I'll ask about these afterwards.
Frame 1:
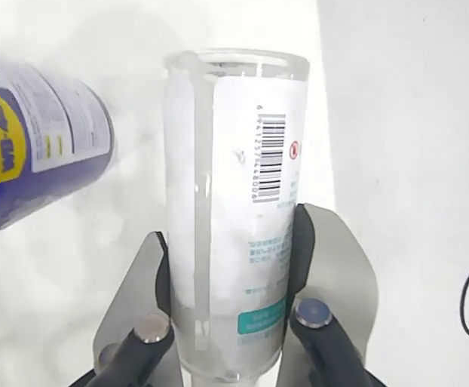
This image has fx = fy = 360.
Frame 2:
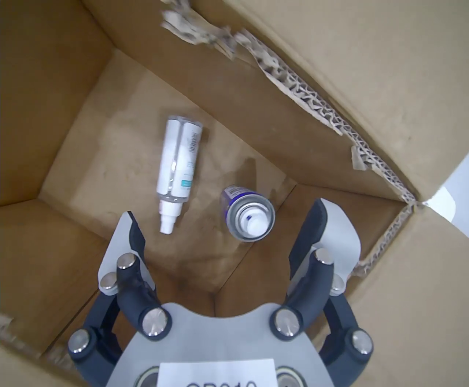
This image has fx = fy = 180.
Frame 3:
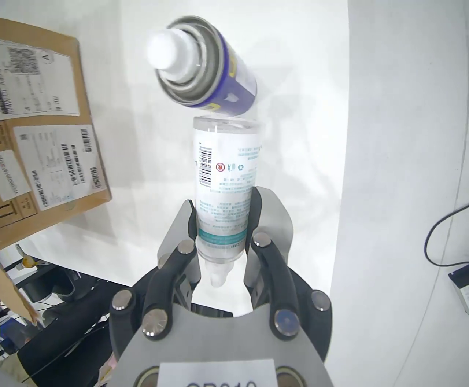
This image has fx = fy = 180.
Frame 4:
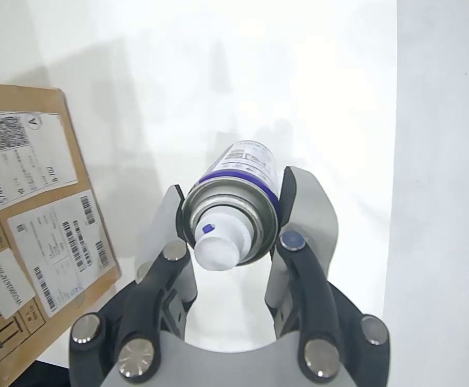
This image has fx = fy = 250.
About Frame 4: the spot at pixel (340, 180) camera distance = 0.228 m
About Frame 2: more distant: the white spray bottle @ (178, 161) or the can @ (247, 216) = the white spray bottle
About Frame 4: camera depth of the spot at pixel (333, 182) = 0.230 m
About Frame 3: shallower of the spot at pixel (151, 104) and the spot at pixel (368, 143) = the spot at pixel (151, 104)
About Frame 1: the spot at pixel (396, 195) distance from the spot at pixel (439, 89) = 0.236 m
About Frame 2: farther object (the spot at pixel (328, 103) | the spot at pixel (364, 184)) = the spot at pixel (364, 184)
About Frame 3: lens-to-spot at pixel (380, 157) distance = 0.610 m
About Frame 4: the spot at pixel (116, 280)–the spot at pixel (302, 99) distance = 0.292 m
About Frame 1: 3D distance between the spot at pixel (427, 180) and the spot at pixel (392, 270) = 0.213 m
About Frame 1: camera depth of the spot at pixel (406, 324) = 0.821 m
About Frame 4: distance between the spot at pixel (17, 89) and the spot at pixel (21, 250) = 0.146 m
